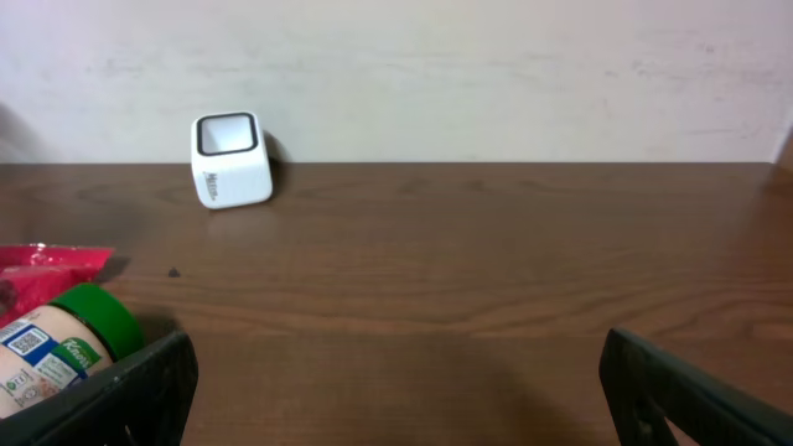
> How far does the hand need to go straight ahead to be even with the red bag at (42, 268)? I need it in cm.
Close to 21.9cm.
> Sideways move to line up with the red bag, please. I need it in cm.
30.1cm left, approximately.
